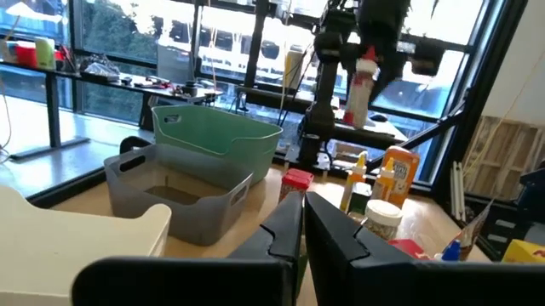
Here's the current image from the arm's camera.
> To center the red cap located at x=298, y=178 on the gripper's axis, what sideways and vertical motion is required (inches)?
1.1 inches to the right, then 5.6 inches down.
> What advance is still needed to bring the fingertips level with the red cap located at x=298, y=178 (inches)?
13.2 inches.
